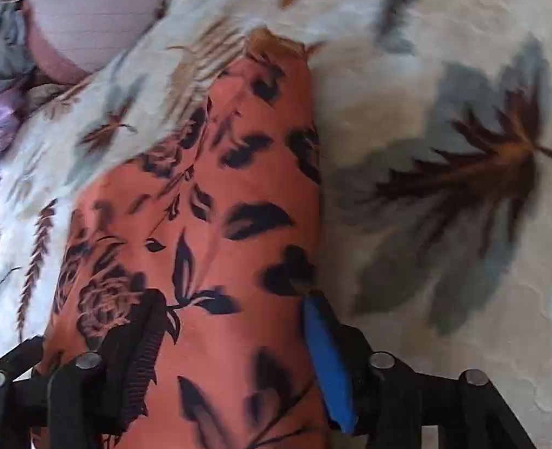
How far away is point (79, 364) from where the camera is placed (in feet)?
0.223

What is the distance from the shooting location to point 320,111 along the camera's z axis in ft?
0.675

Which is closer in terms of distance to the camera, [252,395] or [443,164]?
[252,395]

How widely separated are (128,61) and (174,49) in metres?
0.110

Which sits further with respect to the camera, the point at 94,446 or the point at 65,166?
the point at 65,166

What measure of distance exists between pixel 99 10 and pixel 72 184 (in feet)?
0.886

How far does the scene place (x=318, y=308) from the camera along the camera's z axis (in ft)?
0.342

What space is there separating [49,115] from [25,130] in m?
0.086

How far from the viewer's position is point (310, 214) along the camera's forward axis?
0.142m

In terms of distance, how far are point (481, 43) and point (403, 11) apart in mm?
64

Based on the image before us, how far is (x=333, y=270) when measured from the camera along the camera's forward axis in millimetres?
176

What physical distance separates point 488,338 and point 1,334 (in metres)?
0.585

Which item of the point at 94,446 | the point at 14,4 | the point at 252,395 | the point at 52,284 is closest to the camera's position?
the point at 94,446

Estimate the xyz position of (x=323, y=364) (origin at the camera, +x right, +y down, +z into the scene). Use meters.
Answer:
(0.014, 0.040, 0.089)

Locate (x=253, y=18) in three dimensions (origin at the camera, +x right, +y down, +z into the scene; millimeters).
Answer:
(-16, -191, 269)

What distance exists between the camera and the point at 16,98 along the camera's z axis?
1.500 feet

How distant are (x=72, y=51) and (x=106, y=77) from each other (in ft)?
0.366

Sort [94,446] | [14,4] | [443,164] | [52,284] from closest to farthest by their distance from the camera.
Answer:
[94,446], [443,164], [52,284], [14,4]

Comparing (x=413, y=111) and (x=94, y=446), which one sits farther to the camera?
(x=413, y=111)

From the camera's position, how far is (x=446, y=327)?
0.450ft

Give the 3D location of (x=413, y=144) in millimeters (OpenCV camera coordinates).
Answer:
(77, -42, 169)

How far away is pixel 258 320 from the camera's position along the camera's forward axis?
11.7 cm

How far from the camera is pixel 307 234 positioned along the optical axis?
13.7 cm
